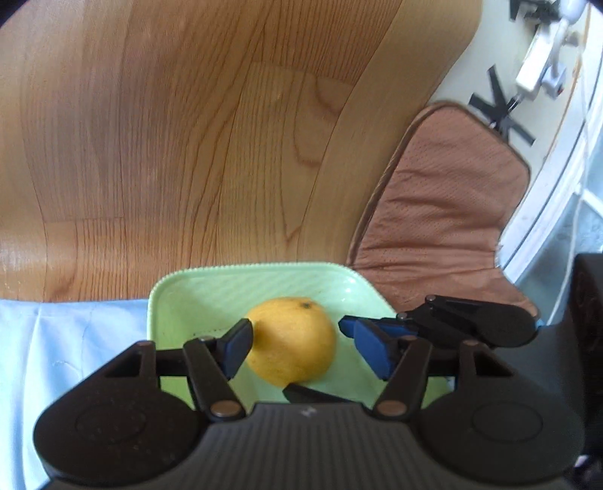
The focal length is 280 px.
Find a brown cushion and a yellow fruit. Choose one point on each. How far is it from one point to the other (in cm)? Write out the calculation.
Brown cushion: at (453, 184), depth ≈ 30.6 cm
Yellow fruit: at (294, 330), depth ≈ 15.8 cm
Difference in the image plane ≈ 22.9 cm
Depth difference = 30.6 - 15.8 = 14.8 cm
Total distance = √(difference in the image plane² + depth difference²) = √(22.9² + 14.8²) = 27.3 cm
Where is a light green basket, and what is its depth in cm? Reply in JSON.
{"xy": [191, 303], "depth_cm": 18.6}
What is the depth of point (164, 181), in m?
0.20
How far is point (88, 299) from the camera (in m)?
0.19
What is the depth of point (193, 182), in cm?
21.5
